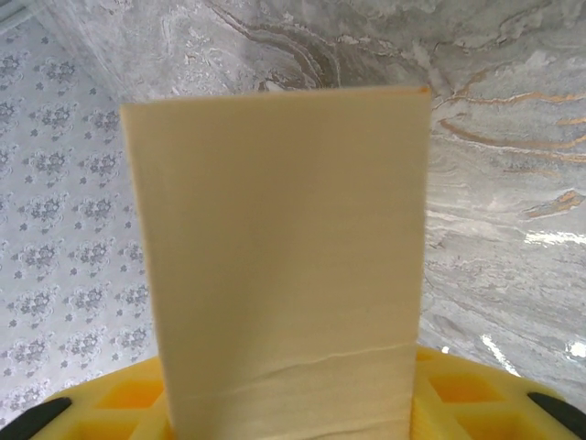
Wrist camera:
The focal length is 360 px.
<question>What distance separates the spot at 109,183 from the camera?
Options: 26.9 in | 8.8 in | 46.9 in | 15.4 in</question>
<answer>26.9 in</answer>
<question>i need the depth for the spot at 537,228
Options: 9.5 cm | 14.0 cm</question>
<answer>14.0 cm</answer>
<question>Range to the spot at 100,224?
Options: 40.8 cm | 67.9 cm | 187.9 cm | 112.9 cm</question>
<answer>67.9 cm</answer>
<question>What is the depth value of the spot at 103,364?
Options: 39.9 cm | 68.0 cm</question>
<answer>68.0 cm</answer>
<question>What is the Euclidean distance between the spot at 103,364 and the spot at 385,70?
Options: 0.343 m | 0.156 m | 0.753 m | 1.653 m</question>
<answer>0.753 m</answer>
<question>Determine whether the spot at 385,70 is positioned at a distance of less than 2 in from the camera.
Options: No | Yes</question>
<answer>No</answer>
